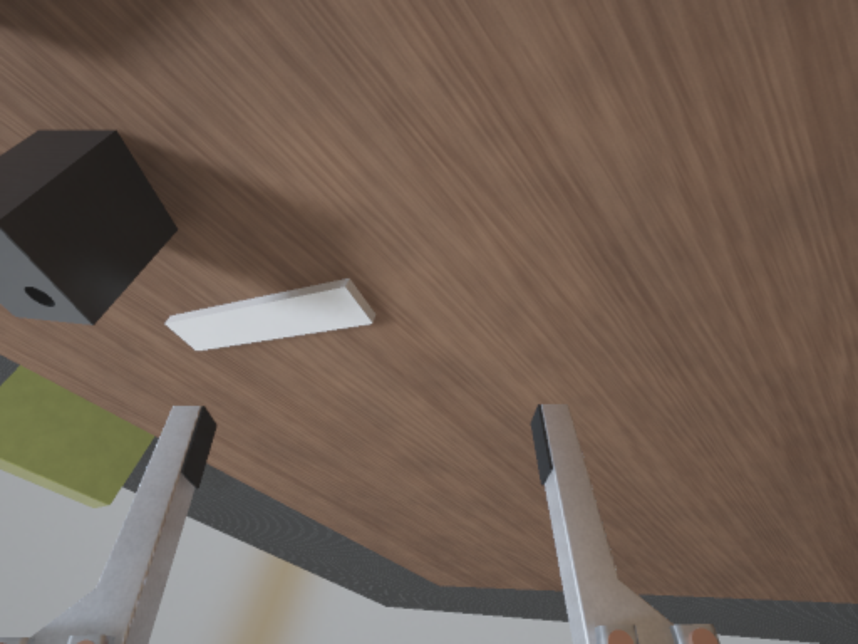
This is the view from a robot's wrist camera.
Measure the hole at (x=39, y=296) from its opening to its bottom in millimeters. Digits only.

5

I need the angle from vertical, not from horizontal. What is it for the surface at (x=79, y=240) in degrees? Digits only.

0

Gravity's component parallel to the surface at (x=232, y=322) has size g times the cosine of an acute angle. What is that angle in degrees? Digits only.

90

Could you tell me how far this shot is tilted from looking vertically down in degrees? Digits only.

51

